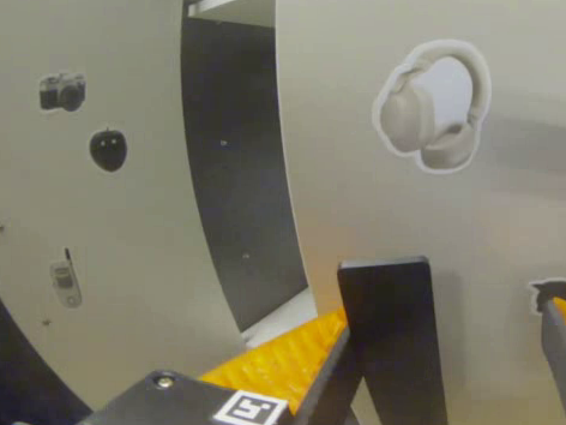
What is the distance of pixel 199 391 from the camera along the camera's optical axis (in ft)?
0.32

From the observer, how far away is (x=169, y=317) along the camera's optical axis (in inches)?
15.73

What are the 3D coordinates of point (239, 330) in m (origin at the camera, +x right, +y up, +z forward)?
(-0.069, -0.171, 0.488)

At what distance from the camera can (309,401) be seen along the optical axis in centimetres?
9.9

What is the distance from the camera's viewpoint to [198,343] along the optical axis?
0.43 meters

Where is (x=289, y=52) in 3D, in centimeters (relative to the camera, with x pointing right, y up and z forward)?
(-0.2, 9.6, 19.7)

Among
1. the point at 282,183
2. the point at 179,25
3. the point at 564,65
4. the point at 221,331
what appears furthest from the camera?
the point at 282,183

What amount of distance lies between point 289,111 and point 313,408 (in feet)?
0.54

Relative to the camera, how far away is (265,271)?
552 mm

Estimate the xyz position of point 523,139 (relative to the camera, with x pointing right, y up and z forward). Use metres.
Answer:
(0.113, 0.038, 0.154)

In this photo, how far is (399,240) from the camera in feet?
0.66

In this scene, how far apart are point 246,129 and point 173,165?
0.14m

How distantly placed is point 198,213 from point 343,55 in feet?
1.00

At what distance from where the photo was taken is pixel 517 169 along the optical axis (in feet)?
0.53

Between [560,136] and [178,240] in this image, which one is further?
[178,240]

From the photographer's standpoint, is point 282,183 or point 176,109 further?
point 282,183

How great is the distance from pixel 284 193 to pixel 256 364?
46.5 centimetres

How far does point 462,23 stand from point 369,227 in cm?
13.0

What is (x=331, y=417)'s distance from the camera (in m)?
0.11

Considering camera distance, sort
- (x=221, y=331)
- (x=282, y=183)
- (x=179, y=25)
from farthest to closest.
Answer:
(x=282, y=183)
(x=221, y=331)
(x=179, y=25)

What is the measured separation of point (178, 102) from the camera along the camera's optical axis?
1.291 ft

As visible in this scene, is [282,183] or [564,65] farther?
[282,183]

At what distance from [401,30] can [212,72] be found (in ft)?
1.05
